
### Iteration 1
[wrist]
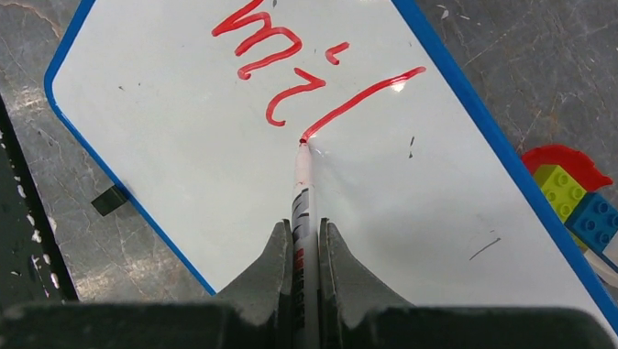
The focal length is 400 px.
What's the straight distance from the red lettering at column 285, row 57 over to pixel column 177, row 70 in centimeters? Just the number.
6.2
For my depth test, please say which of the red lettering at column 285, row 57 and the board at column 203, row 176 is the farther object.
board
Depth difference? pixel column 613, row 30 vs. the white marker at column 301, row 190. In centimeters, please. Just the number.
18.3

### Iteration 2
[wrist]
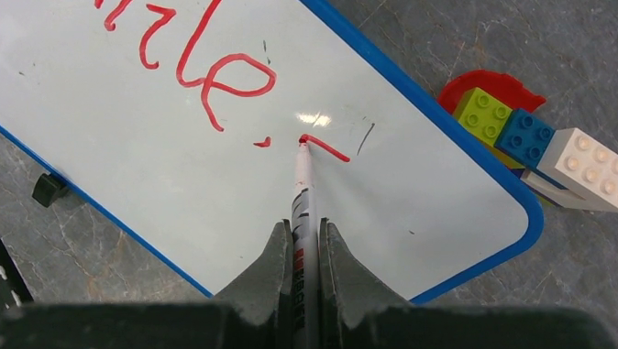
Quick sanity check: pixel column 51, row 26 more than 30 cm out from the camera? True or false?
false
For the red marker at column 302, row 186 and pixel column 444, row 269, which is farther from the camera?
pixel column 444, row 269

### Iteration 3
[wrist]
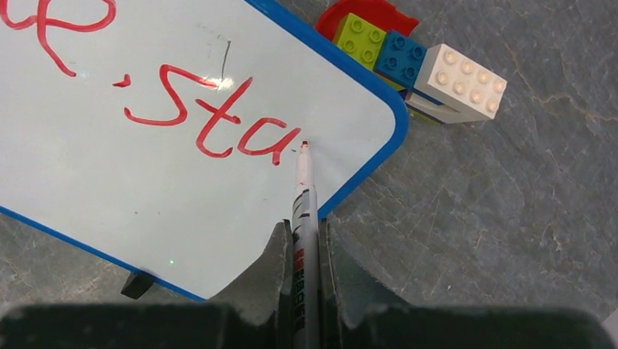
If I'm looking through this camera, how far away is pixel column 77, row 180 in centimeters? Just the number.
22.7
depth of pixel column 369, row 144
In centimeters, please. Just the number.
18.9
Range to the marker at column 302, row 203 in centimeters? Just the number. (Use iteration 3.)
15.4

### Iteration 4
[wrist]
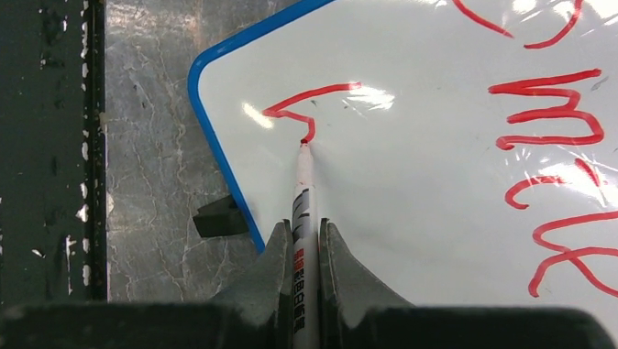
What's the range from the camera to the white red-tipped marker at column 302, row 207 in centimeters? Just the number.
15.5
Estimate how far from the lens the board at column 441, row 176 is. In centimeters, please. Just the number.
17.1
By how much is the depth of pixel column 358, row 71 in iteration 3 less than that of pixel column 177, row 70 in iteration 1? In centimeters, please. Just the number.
3.1
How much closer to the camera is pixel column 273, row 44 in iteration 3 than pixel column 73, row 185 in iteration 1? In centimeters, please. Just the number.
11.4
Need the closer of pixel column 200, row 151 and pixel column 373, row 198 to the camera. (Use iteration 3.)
pixel column 200, row 151
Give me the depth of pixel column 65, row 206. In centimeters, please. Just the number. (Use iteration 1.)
27.9
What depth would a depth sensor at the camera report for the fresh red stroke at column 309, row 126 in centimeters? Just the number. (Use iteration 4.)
18.5
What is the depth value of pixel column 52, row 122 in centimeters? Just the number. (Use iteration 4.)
20.2
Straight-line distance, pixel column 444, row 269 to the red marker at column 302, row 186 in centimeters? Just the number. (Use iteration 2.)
9.4
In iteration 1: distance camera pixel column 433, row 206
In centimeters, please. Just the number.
18.1
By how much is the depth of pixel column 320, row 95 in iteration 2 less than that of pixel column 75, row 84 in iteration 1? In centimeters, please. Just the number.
6.0
